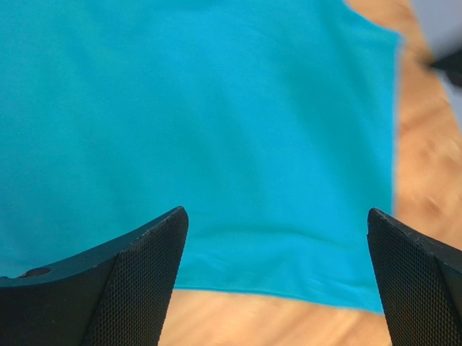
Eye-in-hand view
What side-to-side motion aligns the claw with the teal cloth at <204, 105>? left by 8.3 cm
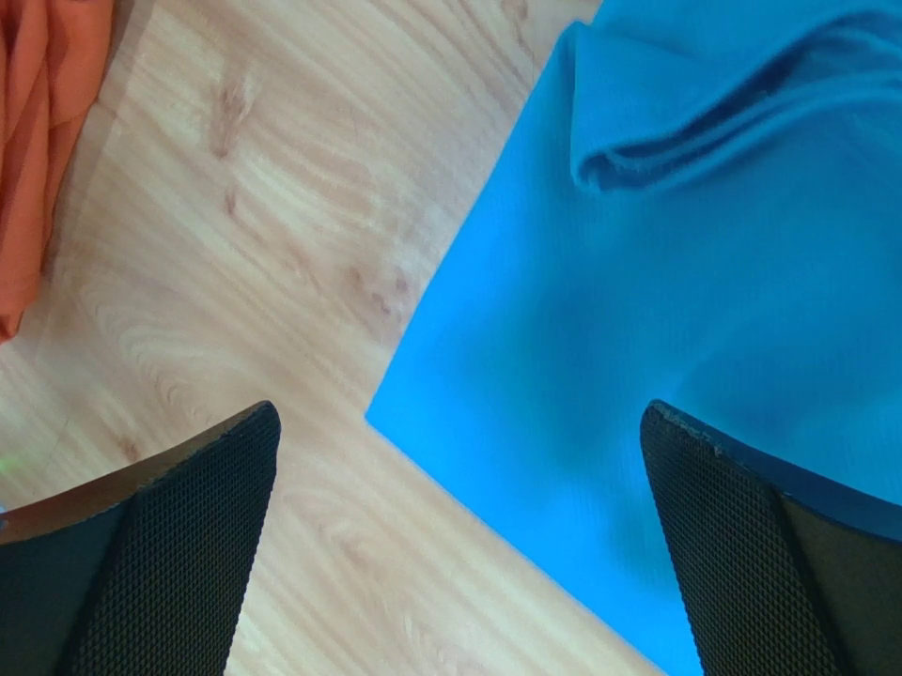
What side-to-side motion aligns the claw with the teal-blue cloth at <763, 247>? right by 7.5 cm
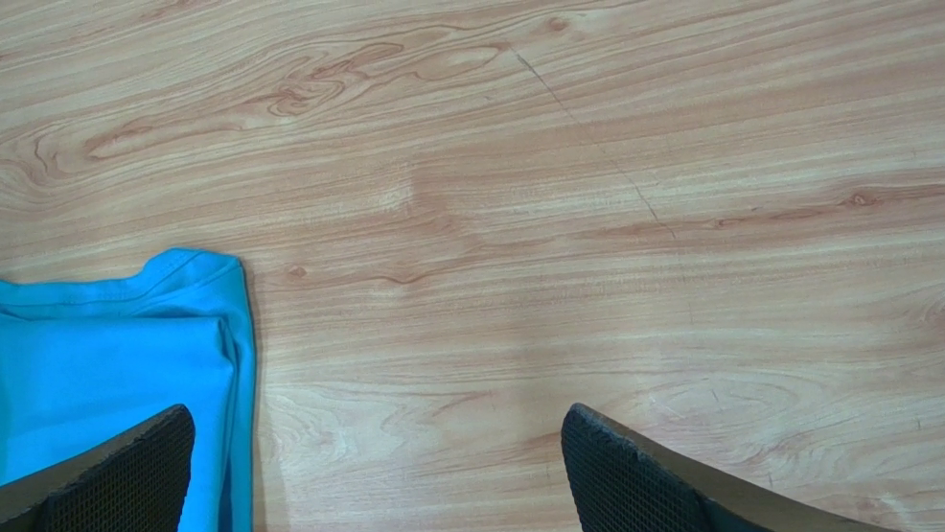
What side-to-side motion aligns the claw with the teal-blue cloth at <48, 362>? left by 19.0 cm
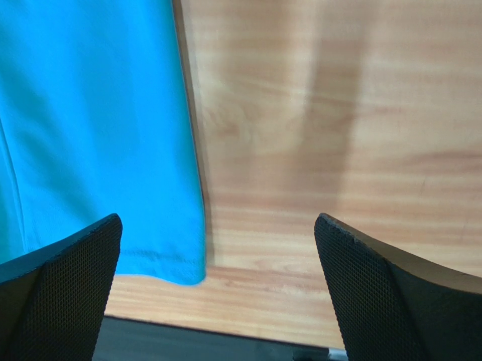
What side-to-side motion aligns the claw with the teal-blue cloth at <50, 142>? left by 10.8 cm
